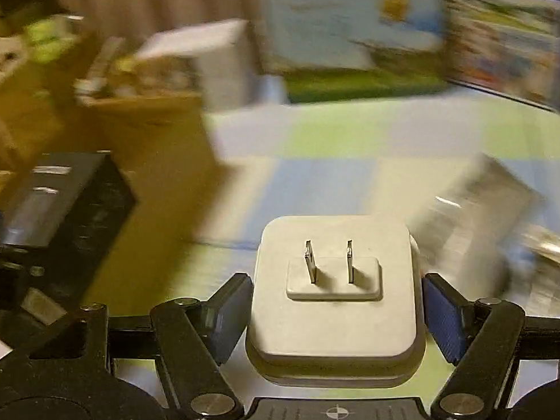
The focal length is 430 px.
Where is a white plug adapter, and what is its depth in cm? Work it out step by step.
Position in the image: (336, 296)
Edge pixels: (252, 301), (421, 301)
Apparent size = 421 - 252 = 169 px
Physical size ≈ 5.2 cm
Depth = focal length · physical size / apparent size = 430 · 5.2 / 169 = 13.2 cm
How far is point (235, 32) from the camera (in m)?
0.702
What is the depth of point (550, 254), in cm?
37.8
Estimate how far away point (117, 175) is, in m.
0.238
